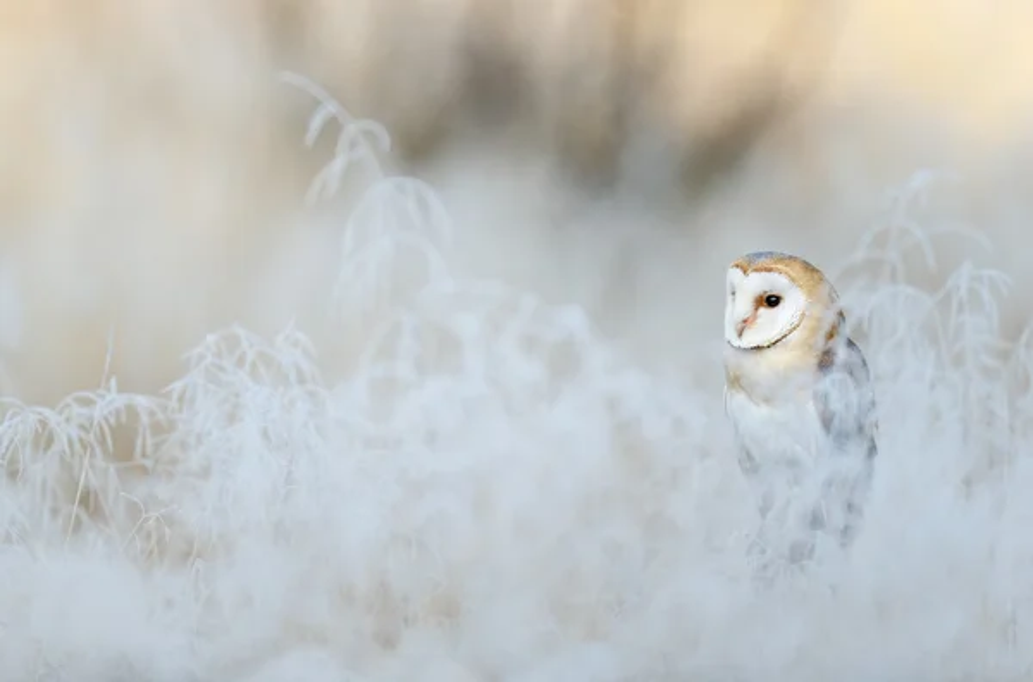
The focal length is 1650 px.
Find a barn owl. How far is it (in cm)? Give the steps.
Position in the image: (797, 400)
Edge pixels: (770, 252), (811, 551)
Size in pixels = √((811 - 770)² + (551 - 252)²) = 302 px
True size ≈ 27.0 cm
Distance from the camera = focal length × true size / size in pixels = 1650 × 27.0 / 302 = 147.5 cm
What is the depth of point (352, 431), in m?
1.469
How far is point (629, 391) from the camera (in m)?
1.490
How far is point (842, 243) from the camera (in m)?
1.513
